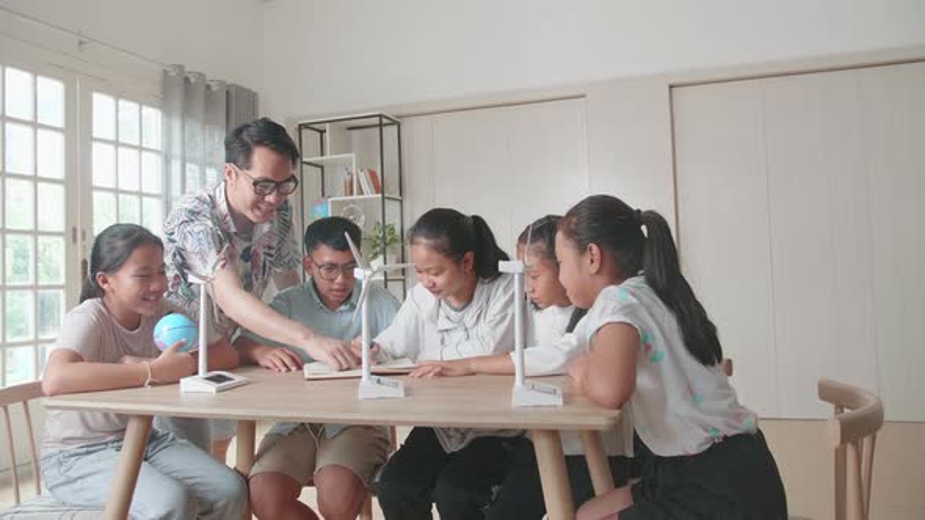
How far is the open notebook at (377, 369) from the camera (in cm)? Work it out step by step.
Edges: (302, 371), (414, 367)
True span ≈ 25.8 cm
Span in the image = √((414 - 302)² + (371 - 367)²) = 112 px
Focal length ≈ 680 px
Distance from the camera = focal length · true span / span in the image = 680 · 25.8 / 112 = 156.6 cm
